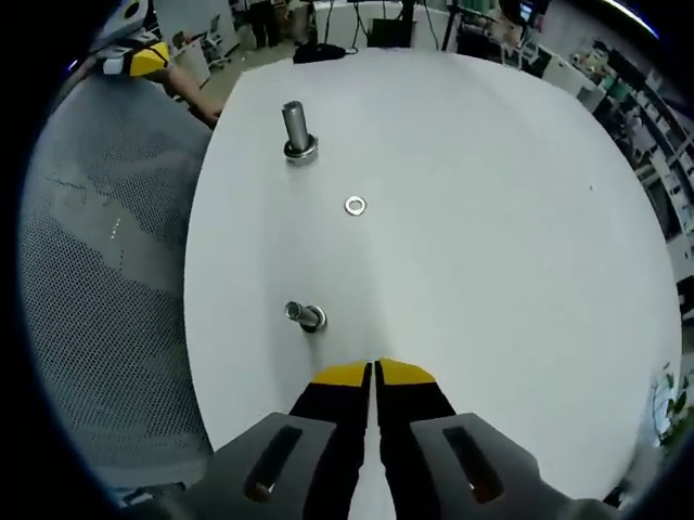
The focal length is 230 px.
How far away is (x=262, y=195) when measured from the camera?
0.701 ft

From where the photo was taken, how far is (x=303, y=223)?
20.2 cm

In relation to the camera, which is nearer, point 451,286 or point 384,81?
point 451,286

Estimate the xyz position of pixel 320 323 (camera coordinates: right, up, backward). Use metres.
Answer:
(-0.031, -0.048, -0.165)

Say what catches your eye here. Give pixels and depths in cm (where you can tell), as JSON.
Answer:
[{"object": "mesh chair", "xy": [98, 293]}, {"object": "white table", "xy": [488, 196], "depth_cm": 21.5}, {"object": "small metal washer", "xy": [356, 205], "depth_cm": 20.8}]

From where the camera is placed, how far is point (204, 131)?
256 millimetres

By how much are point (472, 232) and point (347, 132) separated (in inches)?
7.18

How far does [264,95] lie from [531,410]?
0.566m

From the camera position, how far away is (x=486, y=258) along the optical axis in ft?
0.625

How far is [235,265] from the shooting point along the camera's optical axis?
18.7cm

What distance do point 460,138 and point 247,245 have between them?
0.280 m

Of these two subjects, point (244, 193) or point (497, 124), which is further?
point (497, 124)

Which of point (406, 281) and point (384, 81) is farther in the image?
point (384, 81)

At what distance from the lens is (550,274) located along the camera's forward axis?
0.605ft

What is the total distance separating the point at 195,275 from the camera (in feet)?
0.602

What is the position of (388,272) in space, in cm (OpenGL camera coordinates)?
(2.2, -1.0, -18.6)

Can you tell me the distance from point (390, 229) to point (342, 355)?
4.49 inches

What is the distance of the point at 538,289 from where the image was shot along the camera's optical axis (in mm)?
179
